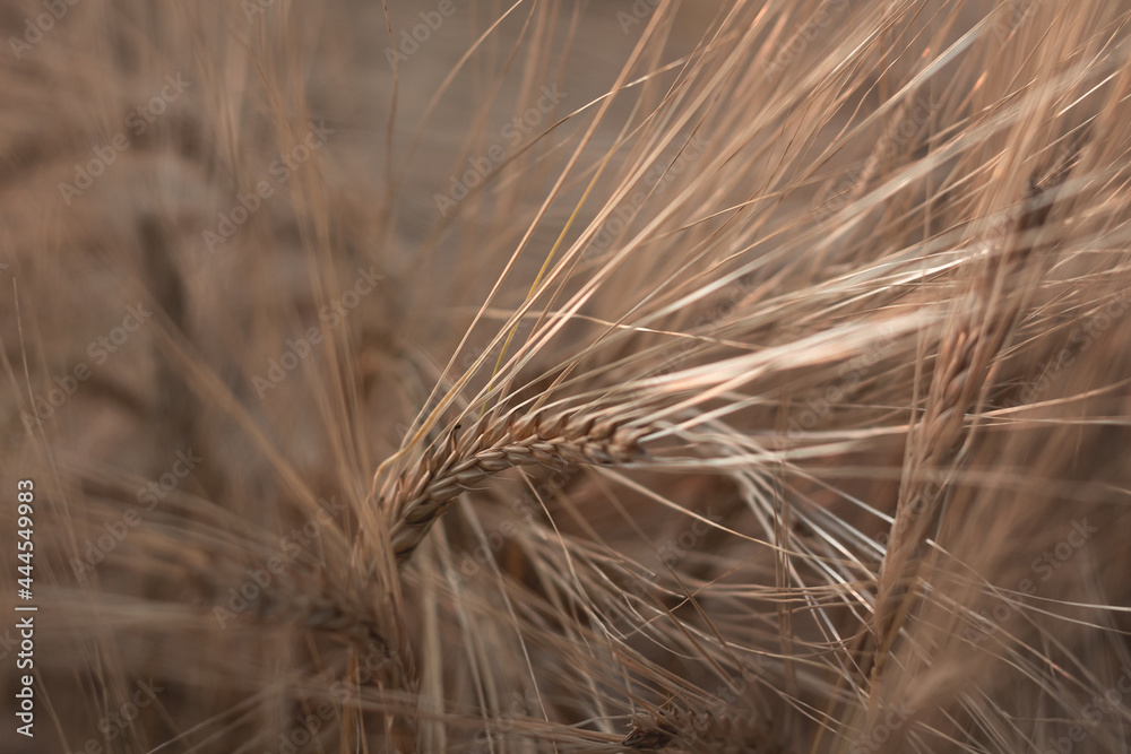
Question: Which one is less deep in the scene, the surface at (474, 451) or the wheat ear at pixel (959, 392)?
Answer: wheat ear at pixel (959, 392)

Question: Depth of the surface at (374, 599) from the viewer in m?
Answer: 0.184

Question: What's the camera's distance to the surface at (672, 133) in m?
Answer: 0.176

